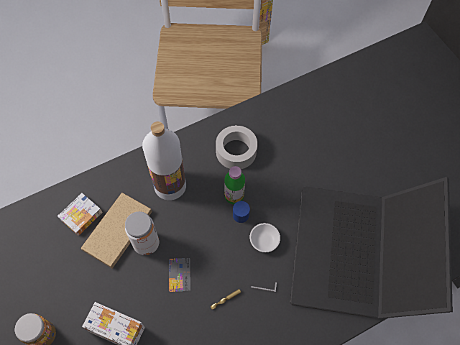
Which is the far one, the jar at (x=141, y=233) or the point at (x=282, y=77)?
point at (x=282, y=77)
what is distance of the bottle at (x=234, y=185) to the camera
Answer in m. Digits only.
1.3
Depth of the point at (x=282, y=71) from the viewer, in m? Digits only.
2.8
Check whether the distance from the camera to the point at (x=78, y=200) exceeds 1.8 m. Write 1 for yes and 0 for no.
0
